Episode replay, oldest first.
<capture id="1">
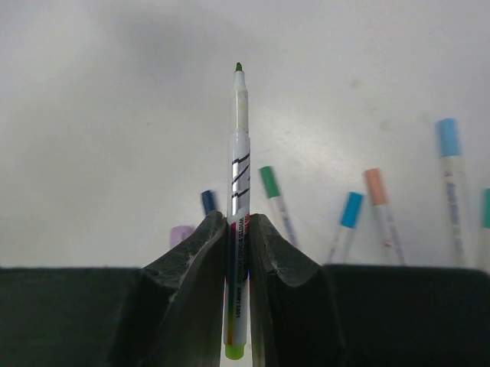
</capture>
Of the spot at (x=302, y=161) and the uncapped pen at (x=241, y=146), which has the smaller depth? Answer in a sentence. The uncapped pen at (x=241, y=146) sits closer.
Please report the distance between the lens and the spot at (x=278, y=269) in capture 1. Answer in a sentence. It's roughly 7.6 centimetres from the lens.
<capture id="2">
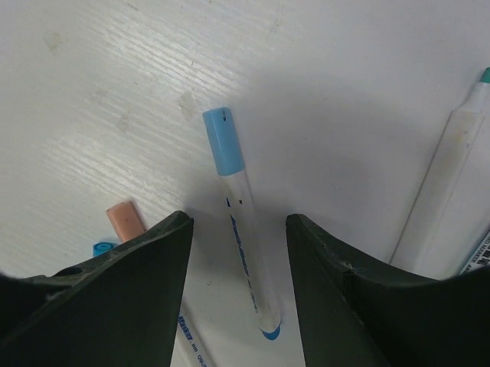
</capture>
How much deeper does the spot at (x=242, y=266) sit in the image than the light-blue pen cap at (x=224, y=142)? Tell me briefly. Close to 2.3 centimetres.
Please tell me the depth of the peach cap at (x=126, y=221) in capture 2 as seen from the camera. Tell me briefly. Around 14.9 centimetres.
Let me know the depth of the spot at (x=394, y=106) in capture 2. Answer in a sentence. That's 13.9 centimetres.
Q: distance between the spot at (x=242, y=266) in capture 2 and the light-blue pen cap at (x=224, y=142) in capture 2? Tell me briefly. approx 6.7 centimetres
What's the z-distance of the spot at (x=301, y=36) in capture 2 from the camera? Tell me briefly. About 13.3 centimetres from the camera.
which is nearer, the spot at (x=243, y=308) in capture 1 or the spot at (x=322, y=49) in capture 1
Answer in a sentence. The spot at (x=243, y=308) in capture 1 is closer.
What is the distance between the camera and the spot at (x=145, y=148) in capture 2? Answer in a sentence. I'd say 14.6 centimetres.
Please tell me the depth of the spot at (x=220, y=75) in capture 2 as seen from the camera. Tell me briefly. About 13.7 centimetres from the camera.
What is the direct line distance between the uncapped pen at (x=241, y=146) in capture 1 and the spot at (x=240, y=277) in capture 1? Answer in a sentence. I get 5.6 centimetres.
